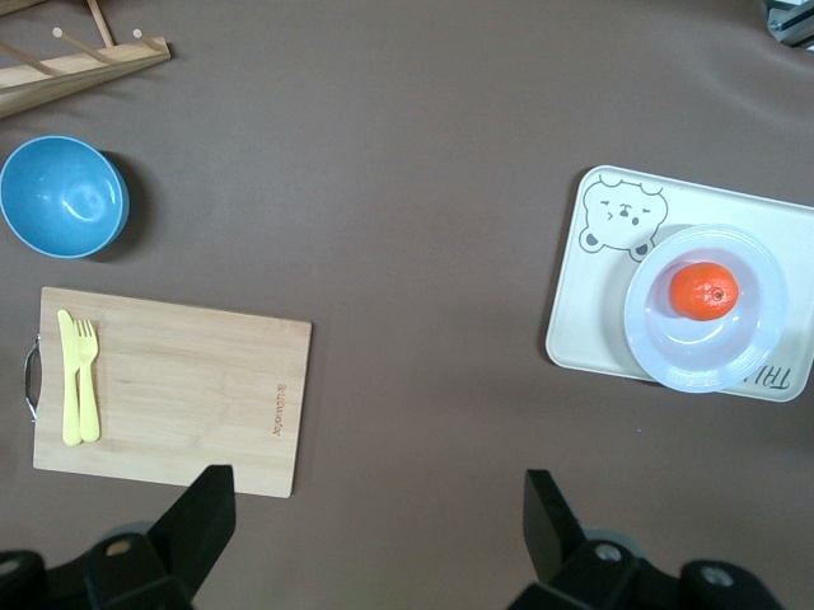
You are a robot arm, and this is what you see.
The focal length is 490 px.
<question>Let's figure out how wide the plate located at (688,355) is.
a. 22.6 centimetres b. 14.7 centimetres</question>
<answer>a. 22.6 centimetres</answer>
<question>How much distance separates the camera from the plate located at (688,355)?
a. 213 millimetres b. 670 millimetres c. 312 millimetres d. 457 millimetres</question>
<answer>b. 670 millimetres</answer>
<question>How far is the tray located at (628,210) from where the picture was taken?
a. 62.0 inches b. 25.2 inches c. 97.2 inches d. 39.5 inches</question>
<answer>b. 25.2 inches</answer>
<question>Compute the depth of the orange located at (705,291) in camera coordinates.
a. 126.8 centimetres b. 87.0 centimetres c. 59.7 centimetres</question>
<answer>c. 59.7 centimetres</answer>
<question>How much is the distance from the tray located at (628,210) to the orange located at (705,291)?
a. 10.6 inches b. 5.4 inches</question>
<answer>b. 5.4 inches</answer>
